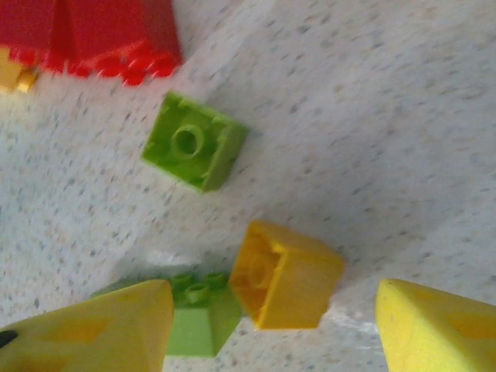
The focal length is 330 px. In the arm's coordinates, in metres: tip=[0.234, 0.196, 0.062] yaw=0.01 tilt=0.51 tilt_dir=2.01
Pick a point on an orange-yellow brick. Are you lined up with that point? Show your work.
Orange-yellow brick: at (285, 276)
Where the gripper would land: (287, 273)
Error right in the image ≈ -0.001 m
Error up in the image ≈ -0.002 m
Image right, in the arm's axes = (cos(yaw), sin(yaw)) = (cos(0.01), sin(0.01)) = (1.000, 0.010)
Image up, in the arm's axes = (-sin(yaw), cos(yaw)) = (-0.010, 1.000)
Move = error right × image right + error up × image up = -0.001 × (1.000, 0.010) + (-0.002) × (-0.010, 1.000) = (-0.001, -0.002) m
Target = tip + move = (0.234, 0.196) + (-0.001, -0.002) = (0.233, 0.194) m
Distance to move = √((-0.001)² + (-0.002)²) = 0.002 m
Lined up (within 0.02 m)? 0.002 < 0.02, so yes
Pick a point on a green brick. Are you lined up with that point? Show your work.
Green brick: at (201, 313)
Where the gripper would land: (287, 273)
Error right in the image ≈ -0.033 m
Error up in the image ≈ -0.018 m
Image right, in the arm's axes = (cos(yaw), sin(yaw)) = (cos(0.01), sin(0.01)) = (1.000, 0.010)
Image up, in the arm's axes = (-sin(yaw), cos(yaw)) = (-0.010, 1.000)
Move = error right × image right + error up × image up = -0.033 × (1.000, 0.010) + (-0.018) × (-0.010, 1.000) = (-0.033, -0.018) m
Target = tip + move = (0.234, 0.196) + (-0.033, -0.018) = (0.201, 0.178) m
Distance to move = √((-0.033)² + (-0.018)²) = 0.038 m
Lined up (within 0.02 m)? 0.038 ≥ 0.02, so no
